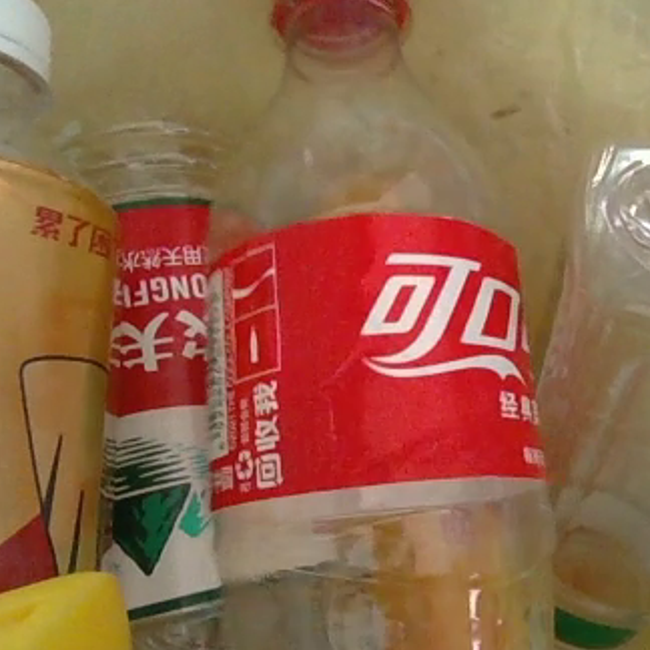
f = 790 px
The gripper-frame move from the fingertips to the red-labelled cola bottle at (368, 354) is 0.7 centimeters to the left, 0.9 centimeters up and 4.8 centimeters forward.
